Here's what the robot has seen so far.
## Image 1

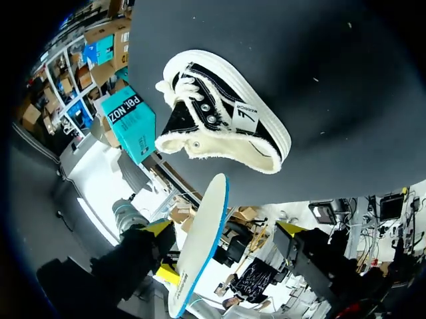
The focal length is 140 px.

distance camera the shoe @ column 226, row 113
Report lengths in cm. 16 centimeters.
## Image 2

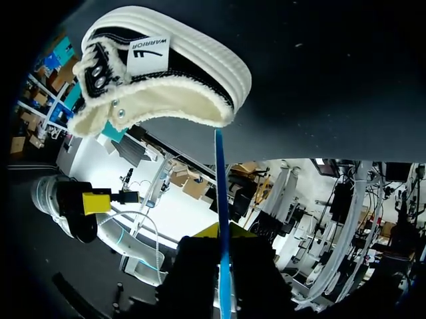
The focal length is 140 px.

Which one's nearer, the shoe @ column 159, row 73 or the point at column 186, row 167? The shoe @ column 159, row 73.
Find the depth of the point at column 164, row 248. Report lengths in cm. 293 centimeters.
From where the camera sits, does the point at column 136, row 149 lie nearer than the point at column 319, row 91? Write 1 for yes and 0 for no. 0
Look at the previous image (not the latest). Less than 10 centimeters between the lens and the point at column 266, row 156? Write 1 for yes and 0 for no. 0
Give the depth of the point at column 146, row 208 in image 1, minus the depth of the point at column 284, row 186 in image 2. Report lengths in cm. 81 centimeters.
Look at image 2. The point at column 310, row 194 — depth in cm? 250 centimeters.
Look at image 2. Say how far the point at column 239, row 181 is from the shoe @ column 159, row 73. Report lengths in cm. 255 centimeters.
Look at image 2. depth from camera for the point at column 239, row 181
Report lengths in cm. 258 centimeters.
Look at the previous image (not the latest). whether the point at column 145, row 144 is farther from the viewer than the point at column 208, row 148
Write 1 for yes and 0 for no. 1
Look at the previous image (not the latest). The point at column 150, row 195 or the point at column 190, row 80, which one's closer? The point at column 190, row 80.
